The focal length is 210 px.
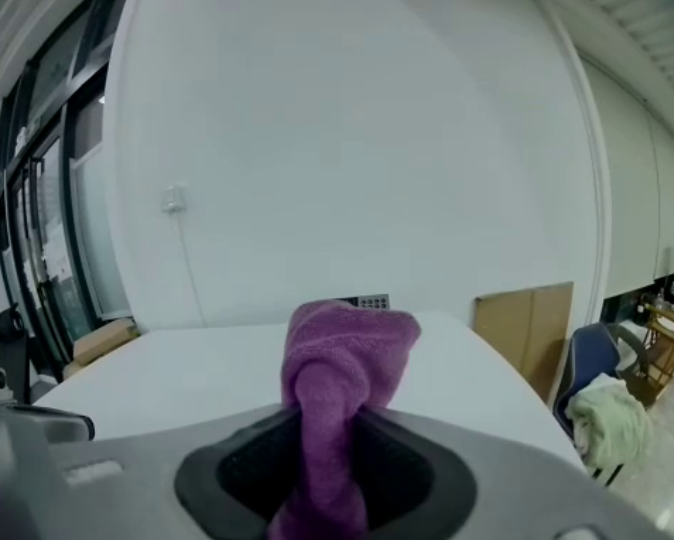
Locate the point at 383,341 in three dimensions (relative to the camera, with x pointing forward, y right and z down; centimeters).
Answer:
(10.5, 2.4, 3.6)

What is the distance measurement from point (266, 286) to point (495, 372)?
69.5 centimetres

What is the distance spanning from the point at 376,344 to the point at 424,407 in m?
0.236

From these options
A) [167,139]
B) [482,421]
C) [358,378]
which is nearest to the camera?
[358,378]

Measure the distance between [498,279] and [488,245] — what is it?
5.79 inches

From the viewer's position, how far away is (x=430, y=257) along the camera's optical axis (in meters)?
0.740

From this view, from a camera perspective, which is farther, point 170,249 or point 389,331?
point 170,249

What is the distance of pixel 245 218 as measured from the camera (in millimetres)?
704

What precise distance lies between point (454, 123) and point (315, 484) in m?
0.981

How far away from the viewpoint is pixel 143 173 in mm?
661

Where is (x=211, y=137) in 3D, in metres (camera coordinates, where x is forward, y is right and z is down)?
(0.659, -0.442, -0.496)

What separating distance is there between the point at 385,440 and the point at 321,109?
0.856 meters

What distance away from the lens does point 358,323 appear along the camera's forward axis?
4.32 inches

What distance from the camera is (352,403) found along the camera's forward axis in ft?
0.295

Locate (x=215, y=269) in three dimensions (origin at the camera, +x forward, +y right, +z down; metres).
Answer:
(0.724, -0.447, -0.012)

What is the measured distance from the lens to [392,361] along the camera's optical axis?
102mm

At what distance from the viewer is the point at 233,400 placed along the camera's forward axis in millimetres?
306

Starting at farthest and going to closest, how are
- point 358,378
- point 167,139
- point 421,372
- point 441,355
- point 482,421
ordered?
point 167,139, point 441,355, point 421,372, point 482,421, point 358,378

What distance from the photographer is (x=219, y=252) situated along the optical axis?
71.7 cm

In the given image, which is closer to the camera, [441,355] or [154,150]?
[441,355]

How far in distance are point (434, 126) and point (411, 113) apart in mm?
90

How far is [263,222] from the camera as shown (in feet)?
2.322
